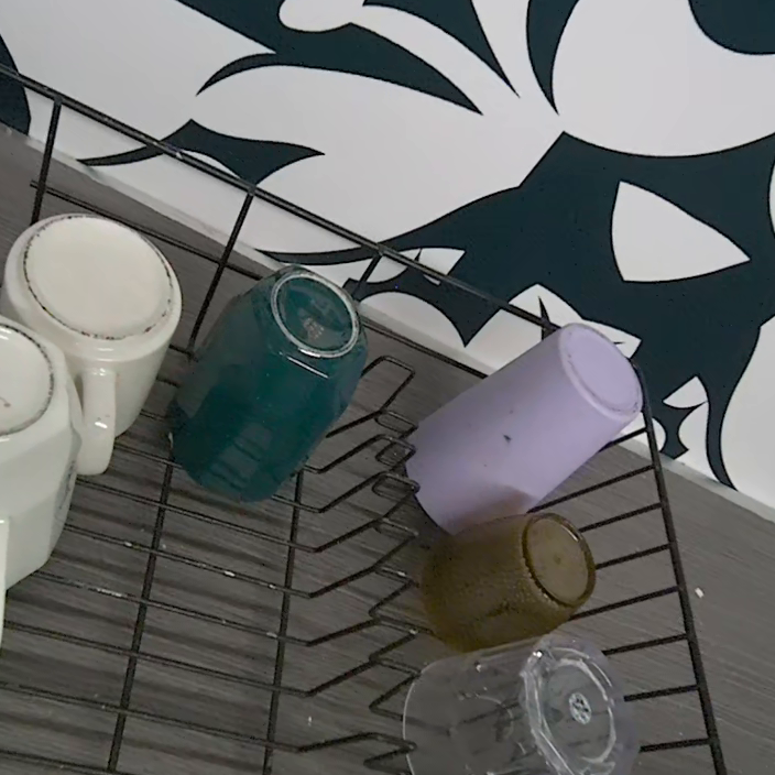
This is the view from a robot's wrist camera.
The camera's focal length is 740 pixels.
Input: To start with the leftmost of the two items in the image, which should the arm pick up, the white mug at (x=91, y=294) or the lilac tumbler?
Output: The white mug
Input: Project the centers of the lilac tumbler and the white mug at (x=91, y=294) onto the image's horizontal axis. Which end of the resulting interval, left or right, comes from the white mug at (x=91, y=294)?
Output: Left
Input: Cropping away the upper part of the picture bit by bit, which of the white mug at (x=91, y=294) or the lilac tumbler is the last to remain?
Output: The lilac tumbler
